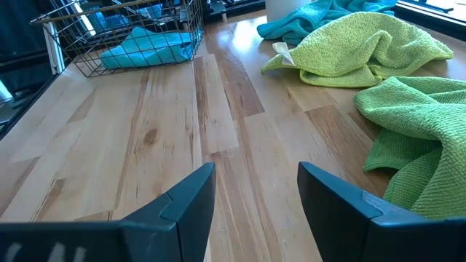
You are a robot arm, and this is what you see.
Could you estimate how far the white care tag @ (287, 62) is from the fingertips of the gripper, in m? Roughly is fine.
About 0.26 meters
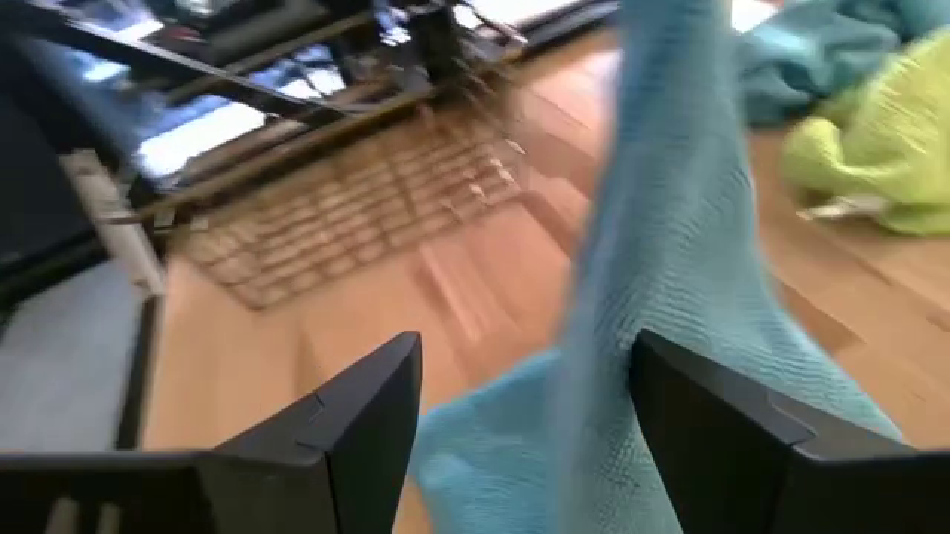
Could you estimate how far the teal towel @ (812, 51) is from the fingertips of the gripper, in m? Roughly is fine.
About 0.39 meters
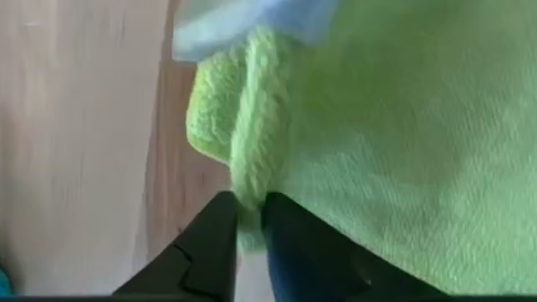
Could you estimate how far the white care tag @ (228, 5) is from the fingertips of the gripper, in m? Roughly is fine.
About 0.06 meters
